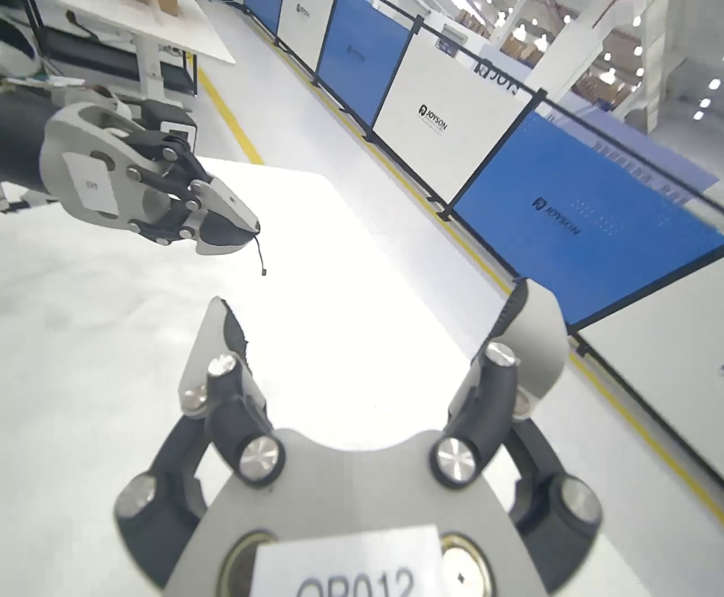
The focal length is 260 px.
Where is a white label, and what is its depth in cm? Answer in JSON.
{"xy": [89, 173], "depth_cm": 18.1}
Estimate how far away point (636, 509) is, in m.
1.243
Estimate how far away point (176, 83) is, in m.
1.778
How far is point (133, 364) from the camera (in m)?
0.250
